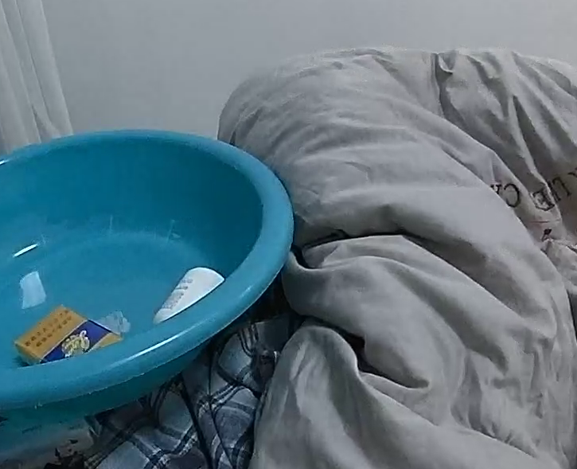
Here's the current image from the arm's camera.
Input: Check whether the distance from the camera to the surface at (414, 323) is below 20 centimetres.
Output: no
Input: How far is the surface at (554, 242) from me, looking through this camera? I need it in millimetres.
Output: 387 millimetres from the camera.
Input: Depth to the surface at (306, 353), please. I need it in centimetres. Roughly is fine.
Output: It's about 26 centimetres away.
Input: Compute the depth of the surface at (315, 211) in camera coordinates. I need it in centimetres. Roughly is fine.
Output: Somewhere near 34 centimetres.
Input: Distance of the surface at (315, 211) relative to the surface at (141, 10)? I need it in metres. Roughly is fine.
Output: Around 1.17 metres, point to point.
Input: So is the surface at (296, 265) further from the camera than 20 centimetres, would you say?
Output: yes
